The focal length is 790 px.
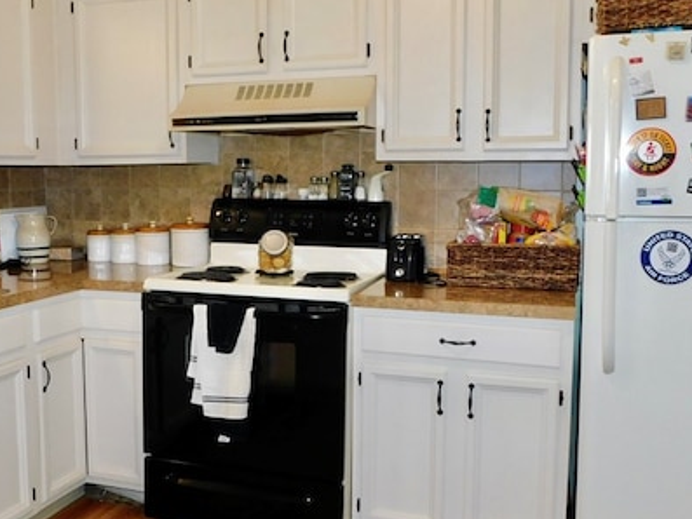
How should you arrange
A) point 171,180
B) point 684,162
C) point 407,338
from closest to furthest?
point 684,162 → point 407,338 → point 171,180

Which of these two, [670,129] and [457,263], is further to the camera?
[457,263]

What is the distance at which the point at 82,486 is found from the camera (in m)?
3.12

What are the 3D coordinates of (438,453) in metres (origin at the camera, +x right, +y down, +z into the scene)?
(0.30, 0.64, 2.66)

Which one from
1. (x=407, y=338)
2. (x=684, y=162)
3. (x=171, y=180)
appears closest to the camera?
(x=684, y=162)

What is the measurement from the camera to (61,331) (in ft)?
9.30

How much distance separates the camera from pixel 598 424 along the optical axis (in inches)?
91.6

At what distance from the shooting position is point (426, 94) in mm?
2930

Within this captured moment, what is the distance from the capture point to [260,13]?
119 inches

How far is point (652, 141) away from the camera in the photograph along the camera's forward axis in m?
2.18

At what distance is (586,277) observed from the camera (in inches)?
89.5

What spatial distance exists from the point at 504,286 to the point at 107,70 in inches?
72.1

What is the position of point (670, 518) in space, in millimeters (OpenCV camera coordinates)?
(892, 717, 2311)

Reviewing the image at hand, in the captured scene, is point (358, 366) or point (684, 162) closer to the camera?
point (684, 162)

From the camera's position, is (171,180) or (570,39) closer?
(570,39)

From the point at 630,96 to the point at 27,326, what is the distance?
202 centimetres

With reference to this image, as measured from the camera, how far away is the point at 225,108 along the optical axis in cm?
298

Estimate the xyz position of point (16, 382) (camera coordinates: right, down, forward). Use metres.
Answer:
(-1.13, 0.42, 2.62)

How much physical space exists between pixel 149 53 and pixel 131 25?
0.46 ft

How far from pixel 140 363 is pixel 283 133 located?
3.72 feet

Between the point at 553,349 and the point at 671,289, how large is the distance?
0.43 m

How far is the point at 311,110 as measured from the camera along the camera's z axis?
2.87 meters

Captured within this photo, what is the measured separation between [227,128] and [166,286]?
66 cm
